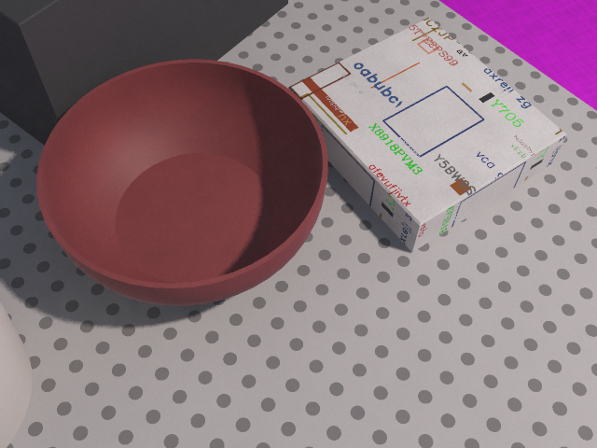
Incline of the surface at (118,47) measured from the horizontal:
90 deg
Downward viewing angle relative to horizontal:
57 deg
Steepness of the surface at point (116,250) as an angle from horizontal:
36 deg
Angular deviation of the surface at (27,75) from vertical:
0 deg
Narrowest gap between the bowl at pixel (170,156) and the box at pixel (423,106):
1.3cm
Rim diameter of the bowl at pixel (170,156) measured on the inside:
10.0cm
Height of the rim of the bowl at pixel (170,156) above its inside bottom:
3.4cm
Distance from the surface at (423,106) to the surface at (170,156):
10.8cm
